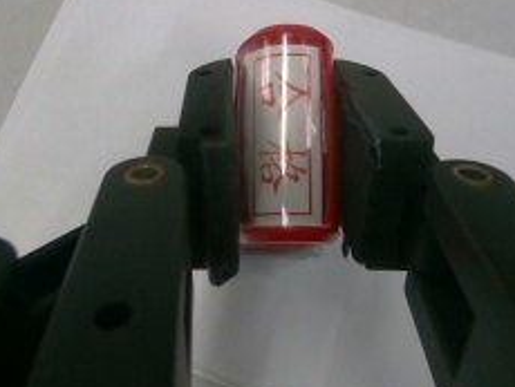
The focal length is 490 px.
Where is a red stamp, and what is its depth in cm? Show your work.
Pixel: (285, 144)
Edge pixels: (282, 25), (290, 244)
Apparent size = √((290 - 282)² + (244 - 25)²) = 219 px
Physical size ≈ 4.7 cm
Distance from the camera = focal length · physical size / apparent size = 490 · 4.7 / 219 = 10.5 cm
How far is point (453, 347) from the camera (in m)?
0.072
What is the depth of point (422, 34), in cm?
14.4
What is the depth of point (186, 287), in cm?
6.5
